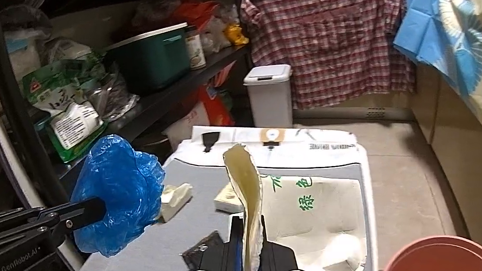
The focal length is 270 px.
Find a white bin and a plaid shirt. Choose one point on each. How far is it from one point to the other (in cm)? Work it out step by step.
White bin: pixel (267, 83), depth: about 111.5 cm
Plaid shirt: pixel (331, 25), depth: about 110.3 cm
Gap in the image plane: about 42.3 cm
Depth gap = 111.5 - 110.3 = 1.2 cm
Distance = sqrt(gap in the image plane^2 + depth gap^2) = sqrt(42.3^2 + 1.2^2) = 42.3 cm
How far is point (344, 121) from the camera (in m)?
1.368
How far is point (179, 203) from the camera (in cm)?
49.8
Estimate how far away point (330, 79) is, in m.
1.235
